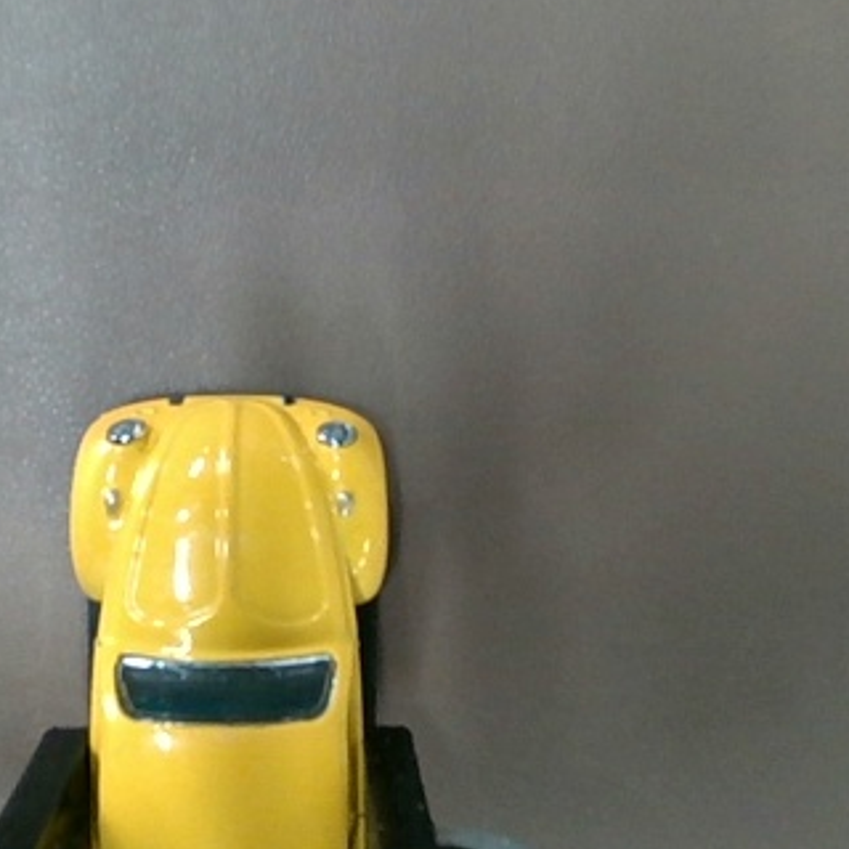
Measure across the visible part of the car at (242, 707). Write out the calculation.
Real size ≈ 3.8 cm
Opposite edges: (91, 707), (364, 707)
Size in pixels = 364 − 91 = 273 px
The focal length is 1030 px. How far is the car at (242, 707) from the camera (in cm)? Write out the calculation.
Depth = focal length × real size / size in pixels = 1030 × 3.8 / 273 = 14.3 cm
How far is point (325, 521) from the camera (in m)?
0.147
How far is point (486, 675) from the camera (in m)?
0.164
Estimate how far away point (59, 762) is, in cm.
14.8
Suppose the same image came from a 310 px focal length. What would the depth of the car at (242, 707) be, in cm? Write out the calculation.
Depth = focal length × real size / size in pixels = 310 × 3.8 / 273 = 4.3 cm
